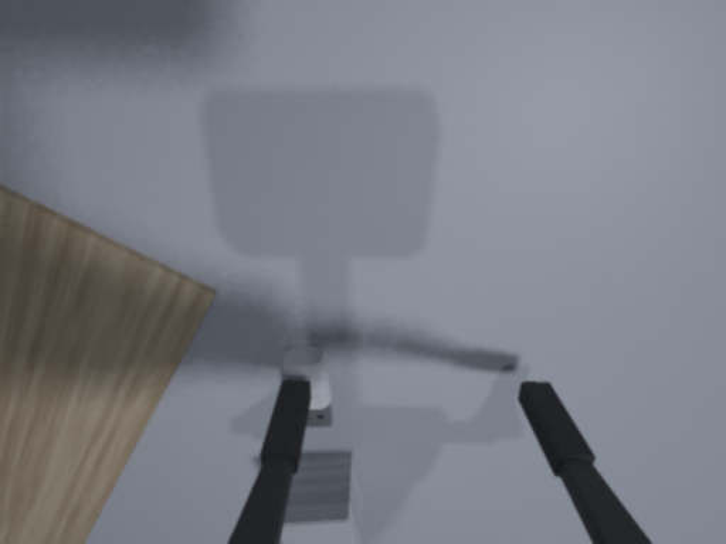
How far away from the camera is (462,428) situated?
0.148m

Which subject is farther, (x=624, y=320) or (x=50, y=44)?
(x=624, y=320)

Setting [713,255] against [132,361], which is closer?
[713,255]

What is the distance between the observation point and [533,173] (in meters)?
0.098

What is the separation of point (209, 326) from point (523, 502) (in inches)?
6.08

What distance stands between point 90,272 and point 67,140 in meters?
0.038

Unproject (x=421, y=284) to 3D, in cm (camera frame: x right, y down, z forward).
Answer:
(1.8, 0.4, 11.6)

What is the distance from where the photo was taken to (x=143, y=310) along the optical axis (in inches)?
4.75

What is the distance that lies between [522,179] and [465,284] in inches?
1.31

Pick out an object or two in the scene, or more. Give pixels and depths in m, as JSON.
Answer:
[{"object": "block", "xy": [325, 502], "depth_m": 0.141}, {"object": "plug", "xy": [315, 373], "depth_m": 0.123}]

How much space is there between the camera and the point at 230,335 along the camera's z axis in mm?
128

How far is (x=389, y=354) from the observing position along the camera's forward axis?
13.0 centimetres

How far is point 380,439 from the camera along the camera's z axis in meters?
0.153

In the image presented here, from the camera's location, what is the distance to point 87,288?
0.117 m

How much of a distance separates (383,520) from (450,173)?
0.166 m

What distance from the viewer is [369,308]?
121 mm

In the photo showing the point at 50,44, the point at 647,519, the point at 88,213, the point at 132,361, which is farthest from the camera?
the point at 647,519

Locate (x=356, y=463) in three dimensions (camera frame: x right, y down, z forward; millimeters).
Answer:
(-3, 80, 161)
